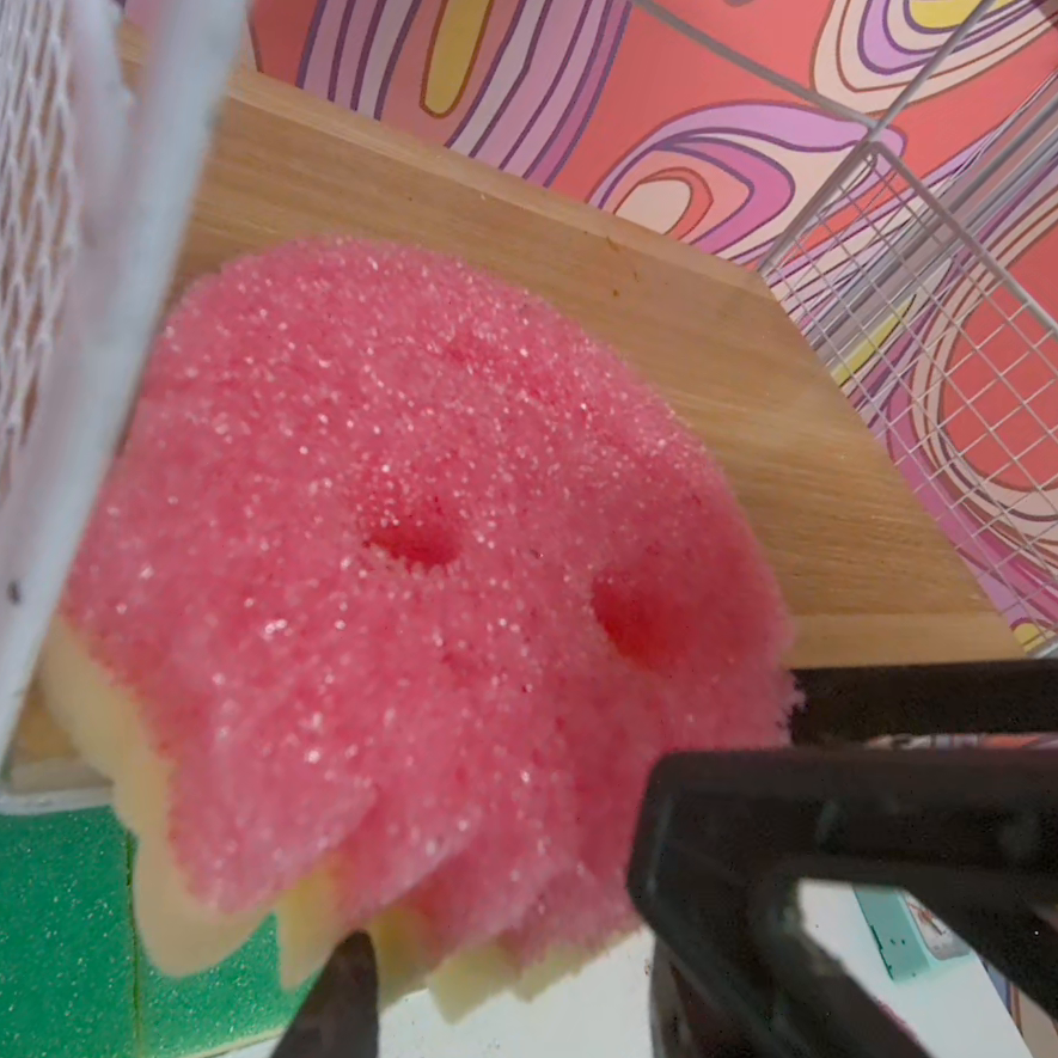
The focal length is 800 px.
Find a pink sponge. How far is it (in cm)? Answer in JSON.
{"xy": [422, 592], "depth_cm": 8.5}
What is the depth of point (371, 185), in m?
0.227
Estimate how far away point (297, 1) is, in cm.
42.5
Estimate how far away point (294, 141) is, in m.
0.219
